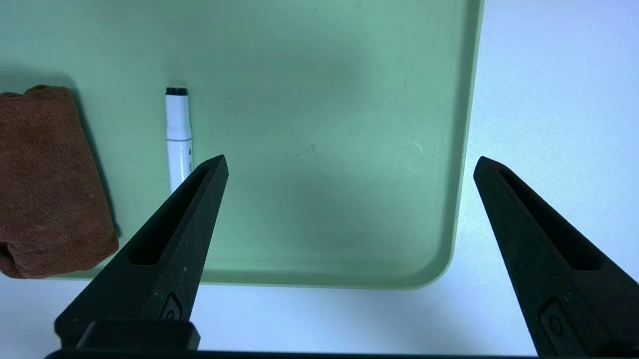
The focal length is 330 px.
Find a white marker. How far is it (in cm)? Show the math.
Location: (178, 126)
Endpoints: (167, 140), (191, 139)
Size in the image = sqrt((191 - 167)**2 + (140 - 139)**2) = 24 px
Physical size ~ 1.7 cm
Distance from the camera = focal length * physical size / size in the image = 330 * 1.7 / 24 = 23.4 cm
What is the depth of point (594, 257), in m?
0.075
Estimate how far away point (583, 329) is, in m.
0.065
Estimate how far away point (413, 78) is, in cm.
22.6
